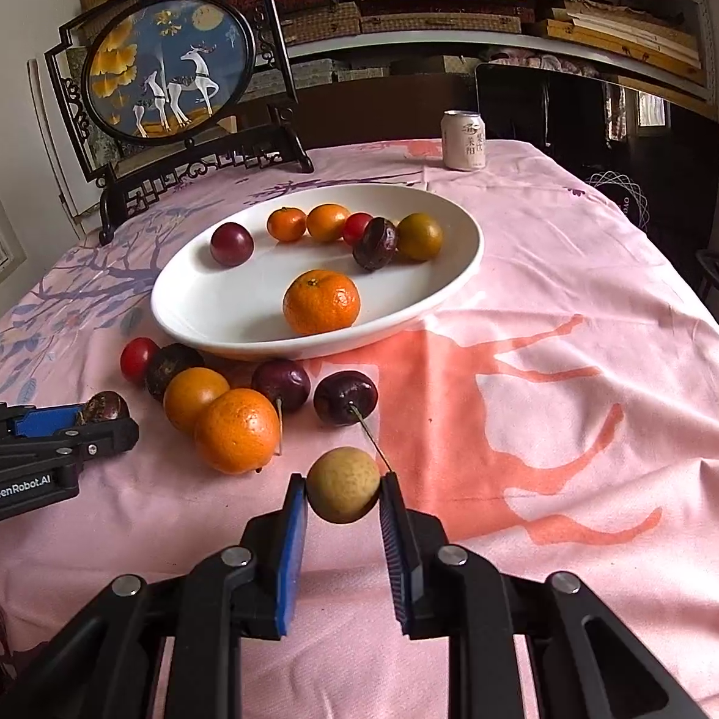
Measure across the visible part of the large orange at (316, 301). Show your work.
True size ≈ 4.5 cm
Edges: (282, 308), (358, 293)
Apparent size = sqrt((358 - 282)^2 + (308 - 293)^2) = 77 px
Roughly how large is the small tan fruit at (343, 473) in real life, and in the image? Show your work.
True size ≈ 2.4 cm
Edges: (343, 447), (343, 523)
Apparent size = 523 - 447 = 76 px
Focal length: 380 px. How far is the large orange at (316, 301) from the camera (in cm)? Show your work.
Depth = focal length * true size / apparent size = 380 * 4.5 / 77 = 22.2 cm
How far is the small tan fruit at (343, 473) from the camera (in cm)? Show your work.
Depth = focal length * true size / apparent size = 380 * 2.4 / 76 = 12.0 cm
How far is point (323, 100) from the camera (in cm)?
100.3
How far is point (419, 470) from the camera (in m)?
0.165
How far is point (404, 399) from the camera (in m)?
0.194
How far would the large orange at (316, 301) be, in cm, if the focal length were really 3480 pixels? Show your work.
Depth = focal length * true size / apparent size = 3480 * 4.5 / 77 = 203.4 cm
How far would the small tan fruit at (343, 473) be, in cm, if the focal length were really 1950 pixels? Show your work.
Depth = focal length * true size / apparent size = 1950 * 2.4 / 76 = 61.6 cm
